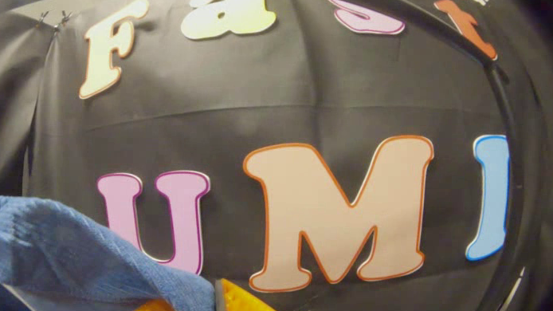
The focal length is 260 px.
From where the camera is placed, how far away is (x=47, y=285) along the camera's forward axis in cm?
8.7

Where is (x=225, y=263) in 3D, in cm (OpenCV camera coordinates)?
(-8.5, 22.9, 42.6)

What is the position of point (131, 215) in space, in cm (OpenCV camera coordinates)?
(-30.7, 14.8, 46.4)

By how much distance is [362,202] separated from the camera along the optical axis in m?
0.422

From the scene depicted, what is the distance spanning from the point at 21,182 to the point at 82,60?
0.499 meters

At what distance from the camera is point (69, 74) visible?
580 millimetres

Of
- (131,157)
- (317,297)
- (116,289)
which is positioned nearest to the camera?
(116,289)

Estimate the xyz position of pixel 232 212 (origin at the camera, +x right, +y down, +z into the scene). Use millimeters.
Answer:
(-78, 117, 444)

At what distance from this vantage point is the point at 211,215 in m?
0.445

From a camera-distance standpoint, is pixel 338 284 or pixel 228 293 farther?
pixel 338 284

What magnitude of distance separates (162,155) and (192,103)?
140mm

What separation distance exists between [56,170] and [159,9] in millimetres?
642

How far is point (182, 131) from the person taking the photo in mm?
483

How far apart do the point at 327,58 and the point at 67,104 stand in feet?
2.386

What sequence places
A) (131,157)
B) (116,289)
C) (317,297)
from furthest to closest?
(131,157) > (317,297) > (116,289)

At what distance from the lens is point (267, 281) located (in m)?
0.413

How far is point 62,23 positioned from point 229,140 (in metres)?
1.083

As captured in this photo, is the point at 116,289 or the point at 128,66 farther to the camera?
the point at 128,66

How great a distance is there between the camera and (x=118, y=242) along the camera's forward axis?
0.103 metres

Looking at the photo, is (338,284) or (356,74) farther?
(356,74)

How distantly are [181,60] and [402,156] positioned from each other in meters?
0.526

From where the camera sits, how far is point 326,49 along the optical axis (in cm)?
51.6

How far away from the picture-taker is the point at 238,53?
52.5cm
